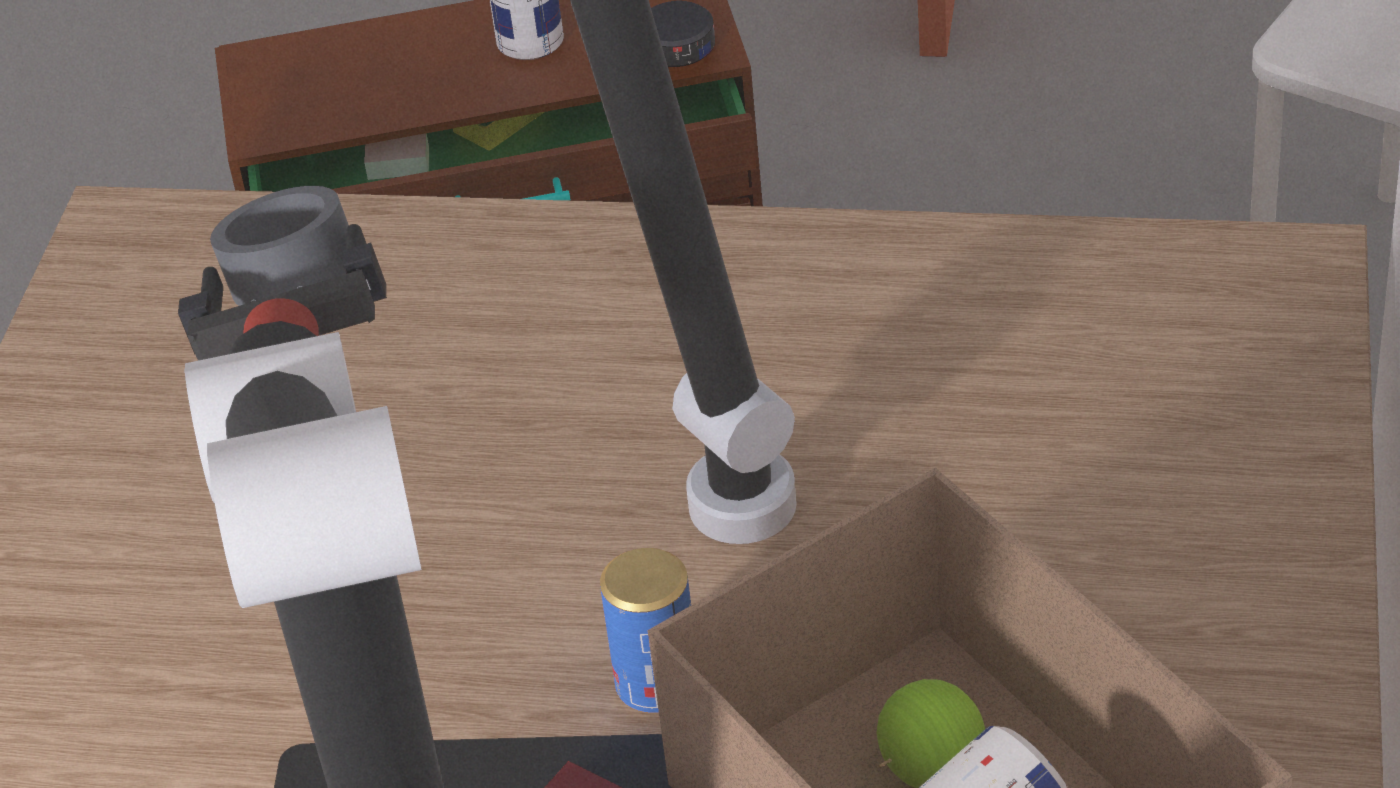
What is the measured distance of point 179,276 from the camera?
105.12 inches

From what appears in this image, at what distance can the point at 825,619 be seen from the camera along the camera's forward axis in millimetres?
2173

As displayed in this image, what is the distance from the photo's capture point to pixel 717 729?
203.4 centimetres

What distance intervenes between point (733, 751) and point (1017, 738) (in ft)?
0.665

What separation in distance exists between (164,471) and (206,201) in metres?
0.368

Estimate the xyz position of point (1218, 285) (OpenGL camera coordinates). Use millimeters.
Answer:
(454, 95, -2544)

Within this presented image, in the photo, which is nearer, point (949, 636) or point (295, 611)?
point (295, 611)

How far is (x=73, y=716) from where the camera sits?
227.8cm

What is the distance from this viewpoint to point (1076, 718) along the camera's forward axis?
2139mm

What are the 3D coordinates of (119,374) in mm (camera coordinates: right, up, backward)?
(-515, 17, -2576)

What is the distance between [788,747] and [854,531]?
0.594 feet

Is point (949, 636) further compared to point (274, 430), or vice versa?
point (949, 636)

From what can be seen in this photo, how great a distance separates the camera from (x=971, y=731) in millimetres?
2105

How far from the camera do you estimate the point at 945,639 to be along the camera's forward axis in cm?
225.9

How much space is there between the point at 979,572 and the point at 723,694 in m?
0.212

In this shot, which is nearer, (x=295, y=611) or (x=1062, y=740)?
(x=295, y=611)

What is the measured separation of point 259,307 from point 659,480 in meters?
0.527

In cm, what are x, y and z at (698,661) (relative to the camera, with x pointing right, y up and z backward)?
(-0.1, -19.4, -210.9)

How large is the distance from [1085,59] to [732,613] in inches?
76.24

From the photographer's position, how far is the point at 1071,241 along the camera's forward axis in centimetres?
260.4

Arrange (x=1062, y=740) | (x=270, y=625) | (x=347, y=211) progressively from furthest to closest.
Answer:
(x=347, y=211)
(x=270, y=625)
(x=1062, y=740)

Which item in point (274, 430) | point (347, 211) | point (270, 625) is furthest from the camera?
point (347, 211)

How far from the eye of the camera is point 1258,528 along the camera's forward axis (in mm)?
2324
